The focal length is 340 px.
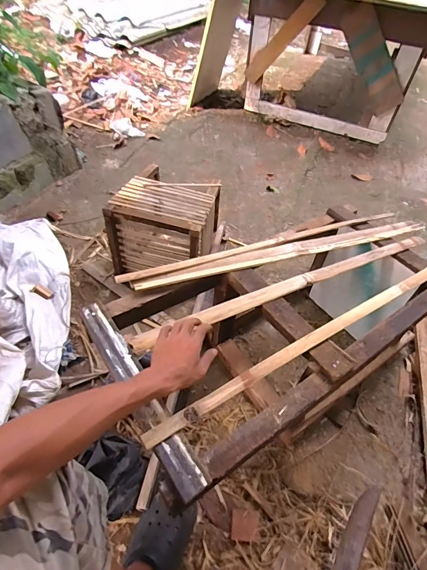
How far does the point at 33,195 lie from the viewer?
1562 mm

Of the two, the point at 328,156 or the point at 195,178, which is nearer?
the point at 195,178

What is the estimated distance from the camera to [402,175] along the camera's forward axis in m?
1.954

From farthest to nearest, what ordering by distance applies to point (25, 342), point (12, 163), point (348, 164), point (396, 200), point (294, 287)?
point (348, 164) → point (396, 200) → point (12, 163) → point (25, 342) → point (294, 287)

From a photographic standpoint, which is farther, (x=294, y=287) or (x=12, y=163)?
(x=12, y=163)

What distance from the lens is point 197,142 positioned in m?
2.063

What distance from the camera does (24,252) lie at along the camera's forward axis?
3.878 feet

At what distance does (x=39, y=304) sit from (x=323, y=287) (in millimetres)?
934

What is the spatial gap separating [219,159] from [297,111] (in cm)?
72.5

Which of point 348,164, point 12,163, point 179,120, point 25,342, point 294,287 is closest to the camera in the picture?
point 294,287

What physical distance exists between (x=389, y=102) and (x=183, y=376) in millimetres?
2154

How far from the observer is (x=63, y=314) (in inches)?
42.74

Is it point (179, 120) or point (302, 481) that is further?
point (179, 120)

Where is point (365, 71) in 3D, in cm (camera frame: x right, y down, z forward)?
(85.6, -120.1, 190.4)

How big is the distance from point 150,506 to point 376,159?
7.051 ft

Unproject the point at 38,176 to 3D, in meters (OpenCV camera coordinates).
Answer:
(-0.799, -0.494, 1.588)

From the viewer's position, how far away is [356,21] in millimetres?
1763

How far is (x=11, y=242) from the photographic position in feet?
3.843

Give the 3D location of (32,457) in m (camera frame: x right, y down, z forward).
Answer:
(-0.185, 0.177, 0.347)

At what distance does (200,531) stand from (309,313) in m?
0.737

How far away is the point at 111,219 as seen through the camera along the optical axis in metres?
1.070

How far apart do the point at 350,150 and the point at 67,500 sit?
224.7cm

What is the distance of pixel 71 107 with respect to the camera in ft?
6.884
